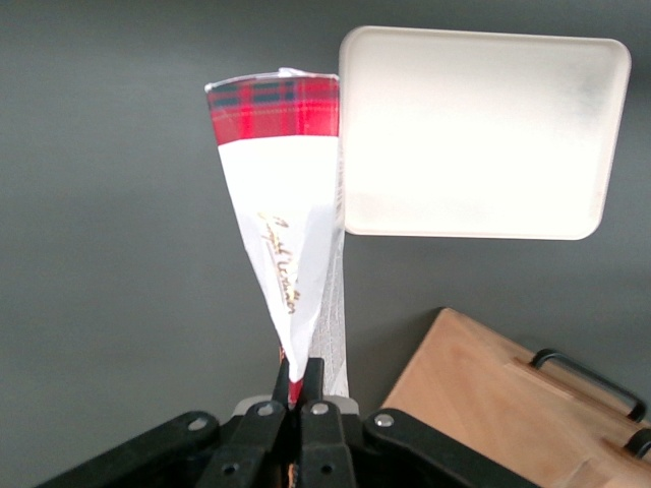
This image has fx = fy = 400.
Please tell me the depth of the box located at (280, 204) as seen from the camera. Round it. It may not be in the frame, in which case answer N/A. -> about 13cm
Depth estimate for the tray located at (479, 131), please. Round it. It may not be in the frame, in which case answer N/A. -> about 54cm
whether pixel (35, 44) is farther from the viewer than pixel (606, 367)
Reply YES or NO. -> NO
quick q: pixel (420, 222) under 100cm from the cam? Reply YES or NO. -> YES
